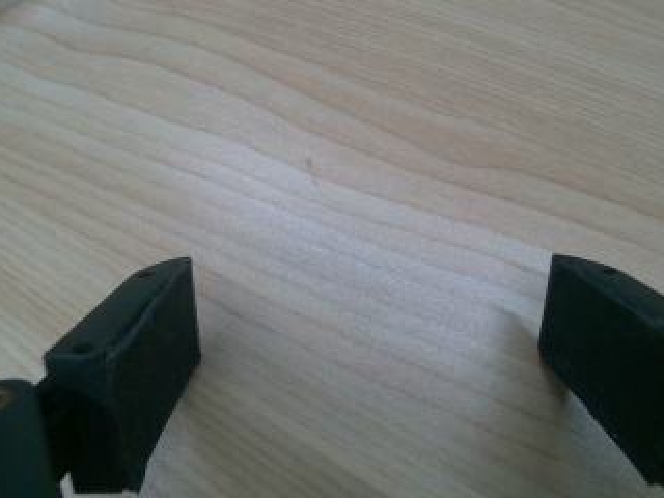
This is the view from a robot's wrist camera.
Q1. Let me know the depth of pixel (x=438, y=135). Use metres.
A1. 0.133m

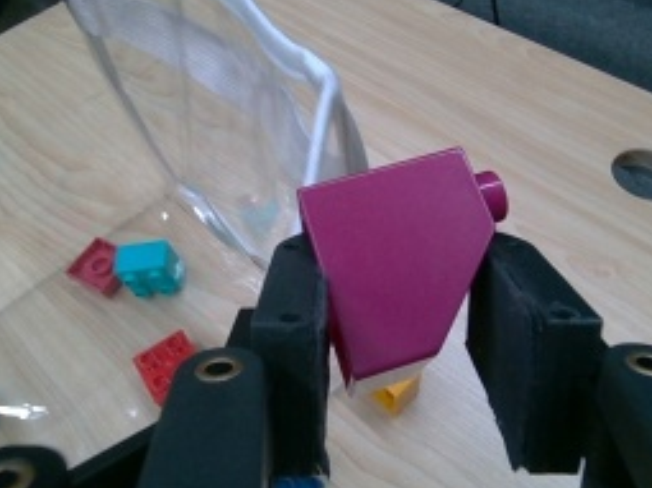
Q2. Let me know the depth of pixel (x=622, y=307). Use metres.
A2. 0.331m

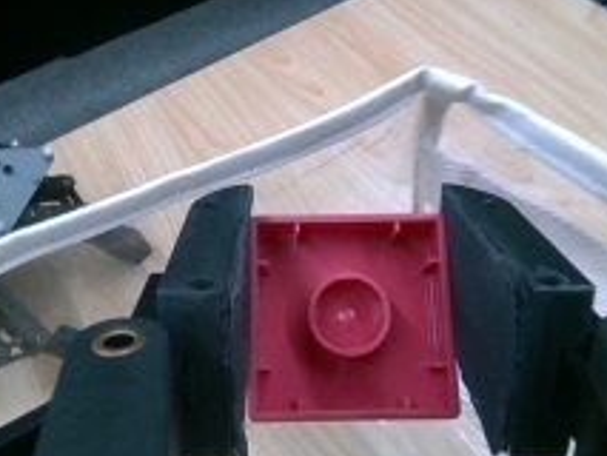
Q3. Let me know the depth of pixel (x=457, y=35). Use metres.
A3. 0.512m

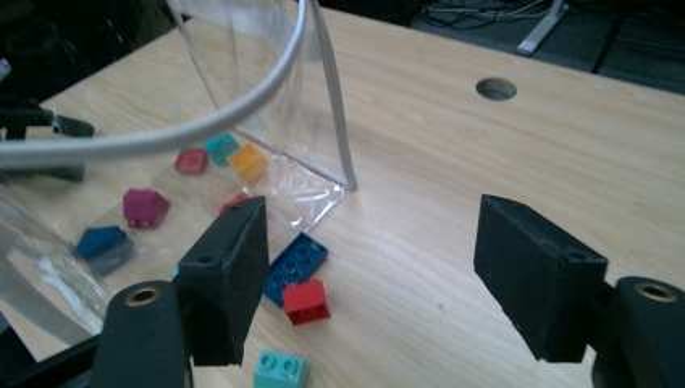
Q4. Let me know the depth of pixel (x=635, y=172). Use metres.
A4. 0.345m

